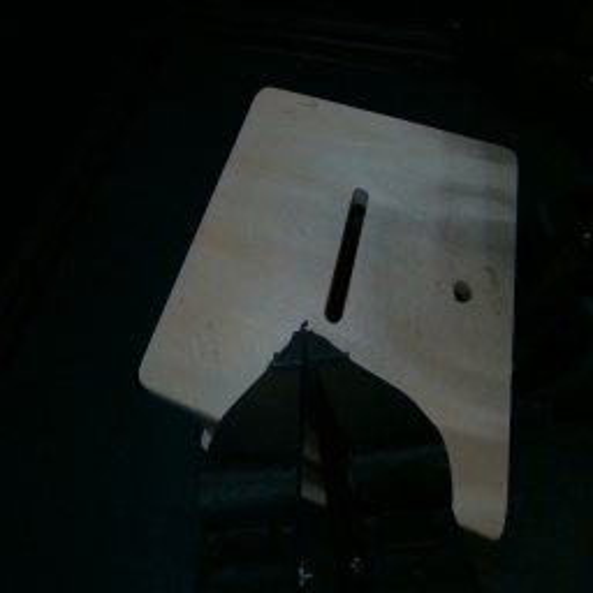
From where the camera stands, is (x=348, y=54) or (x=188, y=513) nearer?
(x=188, y=513)

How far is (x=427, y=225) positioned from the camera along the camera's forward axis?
0.565 ft

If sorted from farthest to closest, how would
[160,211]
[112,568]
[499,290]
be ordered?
[160,211] → [112,568] → [499,290]

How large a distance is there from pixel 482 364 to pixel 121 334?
262mm

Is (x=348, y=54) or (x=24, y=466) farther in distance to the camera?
(x=348, y=54)

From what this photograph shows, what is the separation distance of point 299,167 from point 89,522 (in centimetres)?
22.3

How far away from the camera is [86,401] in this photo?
27.4 centimetres

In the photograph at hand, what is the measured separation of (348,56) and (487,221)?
0.285 meters

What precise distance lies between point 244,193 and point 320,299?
5.9cm

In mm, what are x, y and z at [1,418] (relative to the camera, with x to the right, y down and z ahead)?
(-225, 68, 273)

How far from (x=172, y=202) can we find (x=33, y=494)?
20.3cm

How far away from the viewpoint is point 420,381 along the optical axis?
14.5 cm

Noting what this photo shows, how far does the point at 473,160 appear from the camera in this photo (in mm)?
185

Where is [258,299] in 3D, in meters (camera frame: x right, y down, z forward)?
(-0.017, 0.000, 0.161)

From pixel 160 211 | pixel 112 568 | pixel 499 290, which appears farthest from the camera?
pixel 160 211

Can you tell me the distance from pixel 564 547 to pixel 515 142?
270mm

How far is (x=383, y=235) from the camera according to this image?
0.559 feet

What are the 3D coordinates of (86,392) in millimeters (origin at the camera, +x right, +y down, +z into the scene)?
(-162, 54, 276)

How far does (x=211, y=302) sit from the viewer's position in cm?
16.2

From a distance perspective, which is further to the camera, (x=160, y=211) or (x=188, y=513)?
(x=160, y=211)

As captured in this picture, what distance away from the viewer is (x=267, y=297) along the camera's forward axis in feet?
0.530

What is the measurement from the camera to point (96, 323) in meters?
0.298

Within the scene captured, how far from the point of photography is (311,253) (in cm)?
16.9
